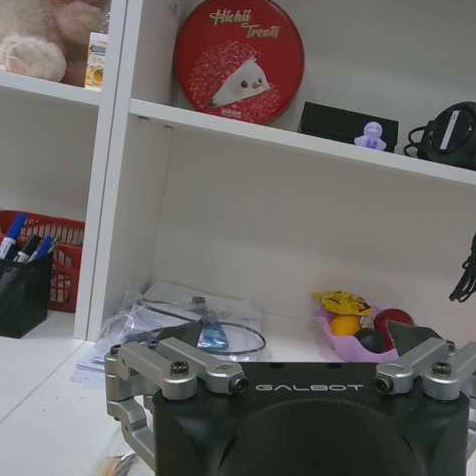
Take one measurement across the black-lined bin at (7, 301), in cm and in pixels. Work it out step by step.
Real span: about 10.5 cm
Opposite edges: (2, 335), (13, 261)
Span in pixels = sqrt((13 - 2)^2 + (335 - 261)^2) = 75 px
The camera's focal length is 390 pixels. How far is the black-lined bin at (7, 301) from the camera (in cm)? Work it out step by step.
Depth = focal length * real span / span in pixels = 390 * 10.5 / 75 = 54.6 cm
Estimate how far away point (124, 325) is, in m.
0.557
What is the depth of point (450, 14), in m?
0.713
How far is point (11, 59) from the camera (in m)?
0.528
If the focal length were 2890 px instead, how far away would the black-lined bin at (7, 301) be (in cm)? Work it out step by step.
Depth = focal length * real span / span in pixels = 2890 * 10.5 / 75 = 404.6 cm
